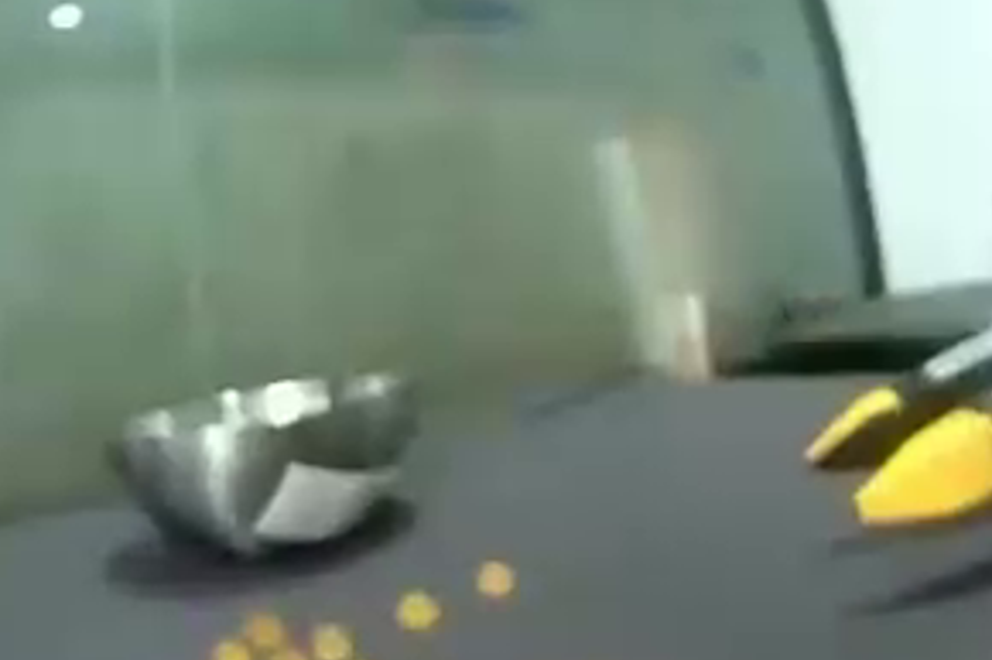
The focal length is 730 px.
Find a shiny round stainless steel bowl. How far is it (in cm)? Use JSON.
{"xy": [278, 466], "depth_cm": 35.5}
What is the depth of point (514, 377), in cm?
94.3
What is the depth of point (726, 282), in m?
1.16
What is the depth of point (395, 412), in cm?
40.4
